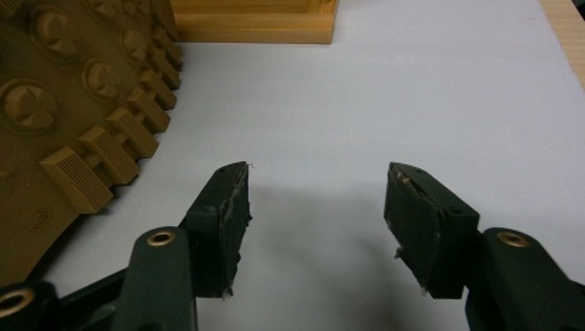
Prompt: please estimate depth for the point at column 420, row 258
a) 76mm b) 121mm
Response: a) 76mm

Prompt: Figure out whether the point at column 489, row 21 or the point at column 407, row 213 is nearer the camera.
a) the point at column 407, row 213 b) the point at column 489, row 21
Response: a) the point at column 407, row 213

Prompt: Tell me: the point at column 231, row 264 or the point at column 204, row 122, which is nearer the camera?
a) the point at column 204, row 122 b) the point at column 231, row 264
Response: b) the point at column 231, row 264

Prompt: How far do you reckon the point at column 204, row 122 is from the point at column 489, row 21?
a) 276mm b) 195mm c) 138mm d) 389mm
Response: b) 195mm

